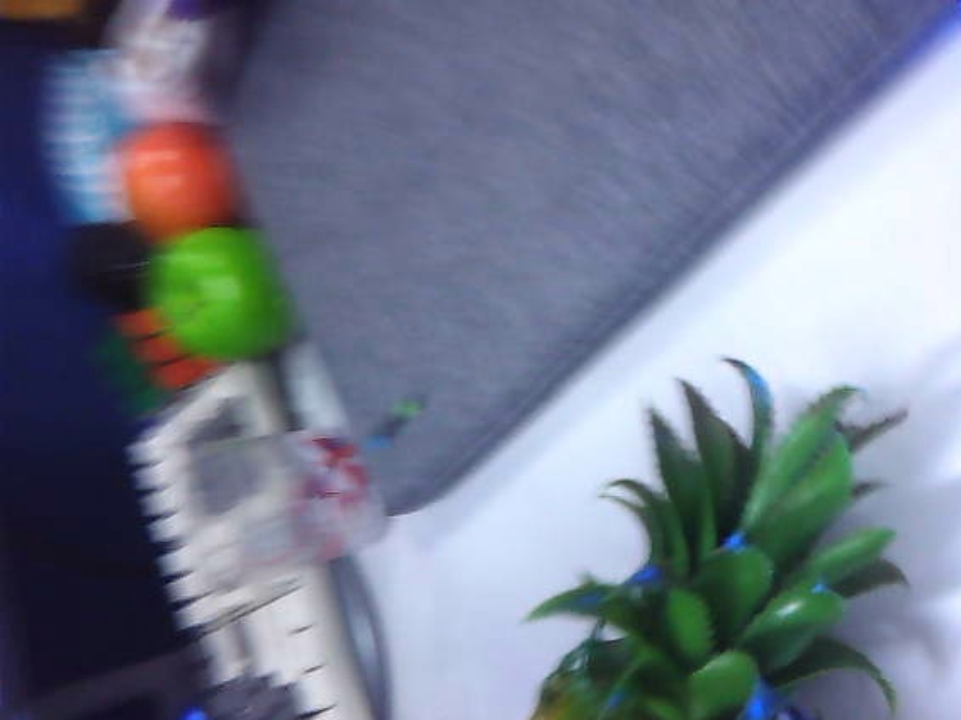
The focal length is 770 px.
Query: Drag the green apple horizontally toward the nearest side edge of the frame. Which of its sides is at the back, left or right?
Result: right
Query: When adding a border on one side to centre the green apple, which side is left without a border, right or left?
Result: right
